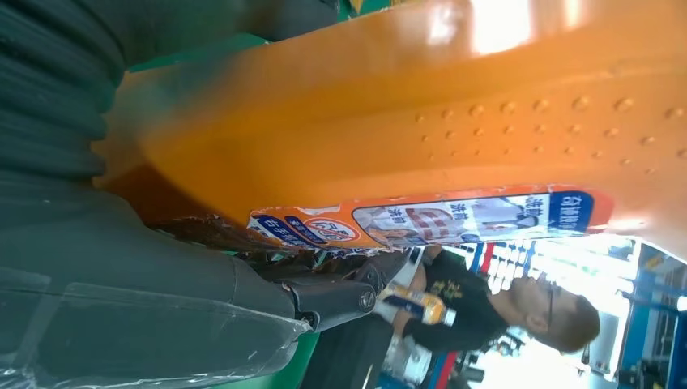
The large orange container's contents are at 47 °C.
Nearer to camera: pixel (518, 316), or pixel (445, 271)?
Pixel (518, 316).
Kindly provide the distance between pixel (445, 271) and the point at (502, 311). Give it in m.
Around 0.227m.
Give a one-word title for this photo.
Bottle
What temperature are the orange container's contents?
They are at 47 °C.
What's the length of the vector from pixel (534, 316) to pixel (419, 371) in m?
Around 0.427m.
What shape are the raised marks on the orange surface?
Small round bumps
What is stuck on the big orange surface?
A torn printed label
